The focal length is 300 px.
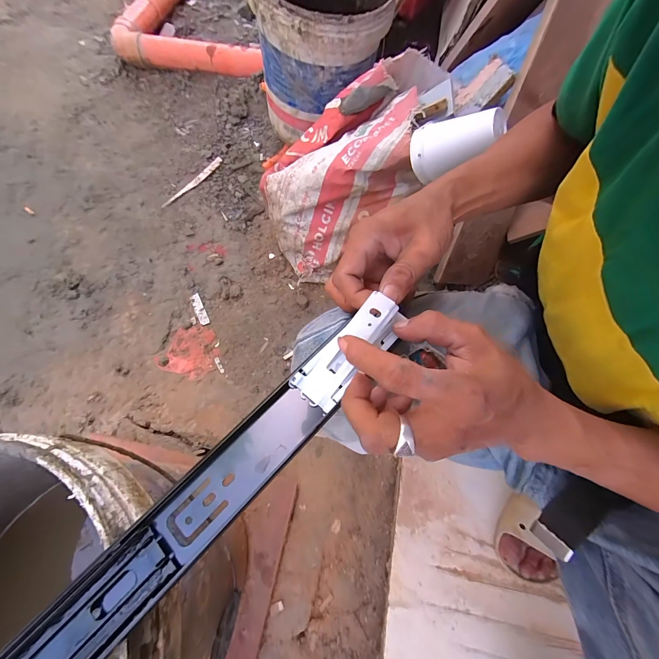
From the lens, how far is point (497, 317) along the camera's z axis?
0.331 m

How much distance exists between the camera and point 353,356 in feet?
0.594

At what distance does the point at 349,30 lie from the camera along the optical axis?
0.569 meters

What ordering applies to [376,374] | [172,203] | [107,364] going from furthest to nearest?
[172,203]
[107,364]
[376,374]

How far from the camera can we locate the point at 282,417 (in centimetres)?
22.0

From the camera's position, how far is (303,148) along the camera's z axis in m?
0.624

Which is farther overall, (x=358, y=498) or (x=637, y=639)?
(x=358, y=498)

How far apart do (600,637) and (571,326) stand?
0.799 feet

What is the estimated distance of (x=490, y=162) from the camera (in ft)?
0.933

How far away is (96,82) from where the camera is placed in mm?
1052

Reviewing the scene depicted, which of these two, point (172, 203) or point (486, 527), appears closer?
point (486, 527)

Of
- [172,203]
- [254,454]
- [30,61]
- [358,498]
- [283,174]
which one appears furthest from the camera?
[30,61]

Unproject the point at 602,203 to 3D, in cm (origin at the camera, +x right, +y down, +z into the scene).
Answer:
(18.9, -8.7, 20.7)

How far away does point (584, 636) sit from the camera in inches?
9.38

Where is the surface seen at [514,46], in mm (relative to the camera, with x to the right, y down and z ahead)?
(311, -475, 502)

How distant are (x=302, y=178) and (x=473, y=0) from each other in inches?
25.55

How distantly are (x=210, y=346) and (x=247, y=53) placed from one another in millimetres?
935

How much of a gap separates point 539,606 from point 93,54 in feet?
6.535

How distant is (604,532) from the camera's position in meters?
0.252

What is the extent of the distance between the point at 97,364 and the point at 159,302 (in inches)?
7.38

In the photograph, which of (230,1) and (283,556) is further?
(230,1)

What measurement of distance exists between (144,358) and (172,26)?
1267 mm

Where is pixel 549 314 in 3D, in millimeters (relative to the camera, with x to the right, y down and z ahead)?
(207, -14, 281)
